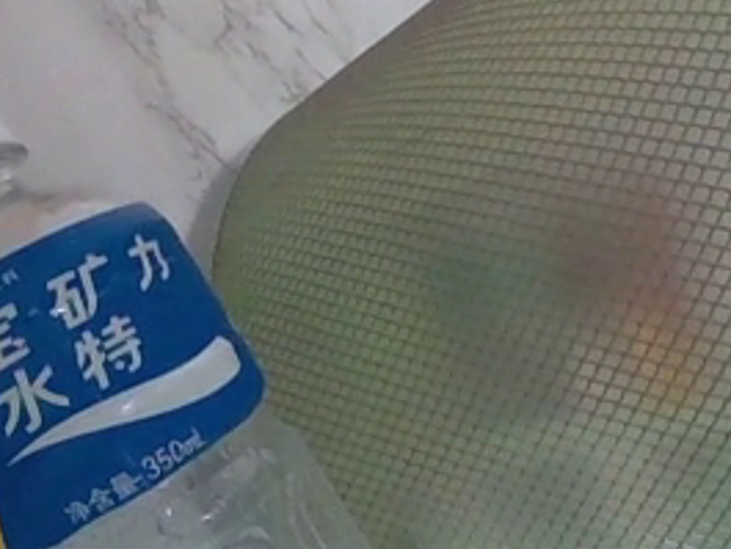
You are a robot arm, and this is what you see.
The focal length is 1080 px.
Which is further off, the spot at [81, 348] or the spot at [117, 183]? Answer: spot at [117, 183]
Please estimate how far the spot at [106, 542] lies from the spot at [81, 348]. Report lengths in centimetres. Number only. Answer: 3.4
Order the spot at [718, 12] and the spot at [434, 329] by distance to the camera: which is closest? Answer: spot at [718, 12]
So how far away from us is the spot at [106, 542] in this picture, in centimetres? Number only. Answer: 19.9
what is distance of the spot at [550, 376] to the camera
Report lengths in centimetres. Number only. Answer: 20.1
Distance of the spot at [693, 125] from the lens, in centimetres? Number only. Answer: 17.6
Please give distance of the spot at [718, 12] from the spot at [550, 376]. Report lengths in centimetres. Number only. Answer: 7.3
